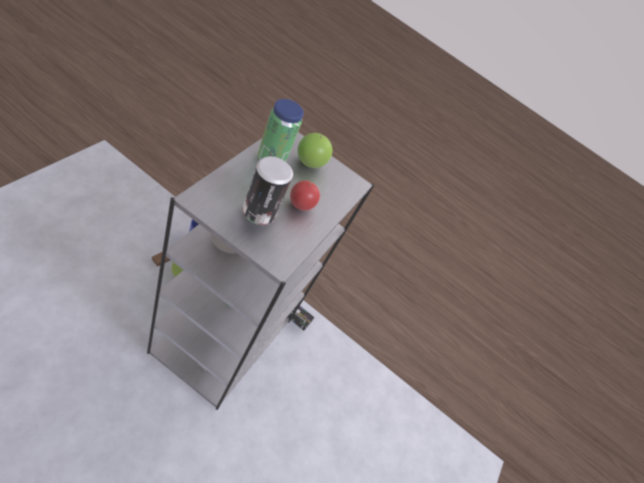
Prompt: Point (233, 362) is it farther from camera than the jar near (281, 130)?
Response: yes

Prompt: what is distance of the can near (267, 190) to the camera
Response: ~0.81 metres

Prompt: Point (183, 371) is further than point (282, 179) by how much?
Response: ~0.53 metres

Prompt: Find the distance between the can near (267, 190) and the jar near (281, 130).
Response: ~0.16 metres

